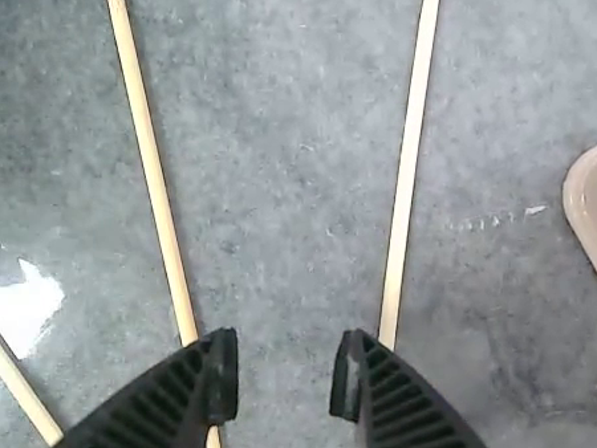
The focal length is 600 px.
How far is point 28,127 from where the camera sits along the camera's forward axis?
204 mm

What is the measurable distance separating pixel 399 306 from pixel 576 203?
0.072 meters

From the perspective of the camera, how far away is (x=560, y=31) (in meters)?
0.225

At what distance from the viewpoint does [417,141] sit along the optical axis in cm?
21.7

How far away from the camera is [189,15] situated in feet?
0.694

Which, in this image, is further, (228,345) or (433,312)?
(433,312)

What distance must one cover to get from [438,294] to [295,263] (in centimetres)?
5.3

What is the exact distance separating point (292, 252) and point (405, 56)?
0.081 meters

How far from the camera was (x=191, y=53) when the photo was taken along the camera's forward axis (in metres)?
0.211

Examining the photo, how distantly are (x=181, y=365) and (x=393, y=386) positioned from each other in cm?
4.2

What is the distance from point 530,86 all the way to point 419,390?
0.495ft

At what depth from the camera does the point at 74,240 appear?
8.03 inches

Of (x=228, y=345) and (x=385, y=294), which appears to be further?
(x=385, y=294)

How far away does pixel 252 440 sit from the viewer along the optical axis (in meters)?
0.207

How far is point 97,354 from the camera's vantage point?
203 millimetres

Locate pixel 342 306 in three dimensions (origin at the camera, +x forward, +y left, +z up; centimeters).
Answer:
(21.2, -1.6, -3.0)

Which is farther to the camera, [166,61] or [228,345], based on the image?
[166,61]

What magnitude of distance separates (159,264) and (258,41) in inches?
3.36

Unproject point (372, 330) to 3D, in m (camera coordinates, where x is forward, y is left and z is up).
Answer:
(0.213, -0.026, -0.038)

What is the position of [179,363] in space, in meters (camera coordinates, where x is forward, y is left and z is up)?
(0.118, 0.024, -0.028)

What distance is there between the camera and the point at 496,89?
221mm
